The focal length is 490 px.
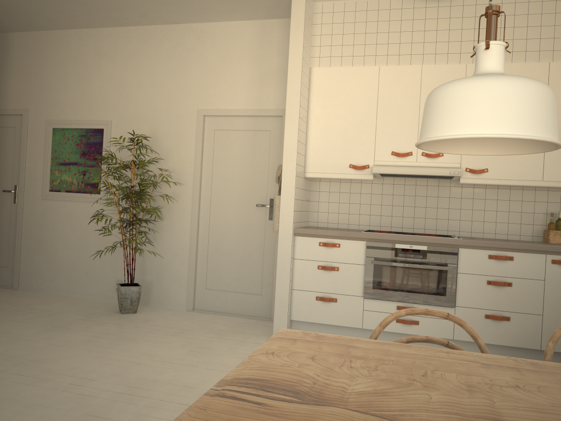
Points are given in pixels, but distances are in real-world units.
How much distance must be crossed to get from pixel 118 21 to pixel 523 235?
14.3ft

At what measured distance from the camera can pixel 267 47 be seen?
470 cm

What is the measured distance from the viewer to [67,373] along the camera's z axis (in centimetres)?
300

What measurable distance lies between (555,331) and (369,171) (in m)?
2.81

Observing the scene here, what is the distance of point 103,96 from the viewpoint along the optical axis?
17.0 ft

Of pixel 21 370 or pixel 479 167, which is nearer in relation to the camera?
pixel 21 370

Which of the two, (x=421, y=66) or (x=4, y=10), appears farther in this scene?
(x=4, y=10)

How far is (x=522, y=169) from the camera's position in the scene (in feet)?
12.4

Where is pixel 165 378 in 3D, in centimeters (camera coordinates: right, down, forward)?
(-71, 106, 301)

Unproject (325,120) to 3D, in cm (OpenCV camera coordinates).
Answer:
(39, -74, 419)

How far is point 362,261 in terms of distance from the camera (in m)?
3.87

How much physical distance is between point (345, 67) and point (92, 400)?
3.13m

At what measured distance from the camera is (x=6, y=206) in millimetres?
5545

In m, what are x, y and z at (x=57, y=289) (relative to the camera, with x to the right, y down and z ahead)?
(-2.44, 0.90, 5.30)

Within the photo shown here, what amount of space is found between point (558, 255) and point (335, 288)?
1648 mm

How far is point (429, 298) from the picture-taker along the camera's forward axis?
372 centimetres

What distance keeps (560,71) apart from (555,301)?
1.74 metres

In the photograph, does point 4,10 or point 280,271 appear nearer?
point 280,271

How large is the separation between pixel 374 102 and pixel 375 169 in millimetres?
601

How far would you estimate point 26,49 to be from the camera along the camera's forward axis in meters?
5.46

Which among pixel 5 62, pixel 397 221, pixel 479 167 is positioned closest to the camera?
pixel 479 167

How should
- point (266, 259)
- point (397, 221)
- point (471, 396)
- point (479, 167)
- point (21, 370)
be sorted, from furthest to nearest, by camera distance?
point (266, 259)
point (397, 221)
point (479, 167)
point (21, 370)
point (471, 396)

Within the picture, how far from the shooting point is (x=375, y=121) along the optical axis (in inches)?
161
